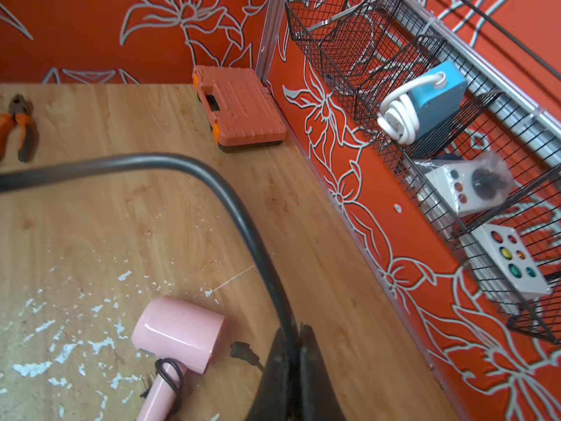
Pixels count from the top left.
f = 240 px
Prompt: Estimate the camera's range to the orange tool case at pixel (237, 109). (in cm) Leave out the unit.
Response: 62.8

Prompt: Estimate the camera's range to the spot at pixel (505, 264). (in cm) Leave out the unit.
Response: 26.1

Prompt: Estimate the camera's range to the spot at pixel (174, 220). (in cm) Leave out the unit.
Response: 49.3

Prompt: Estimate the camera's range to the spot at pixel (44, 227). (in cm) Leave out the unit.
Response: 42.3

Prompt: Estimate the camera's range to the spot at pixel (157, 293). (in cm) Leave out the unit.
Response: 42.1

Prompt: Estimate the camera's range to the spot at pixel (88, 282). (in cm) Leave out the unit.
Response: 40.2

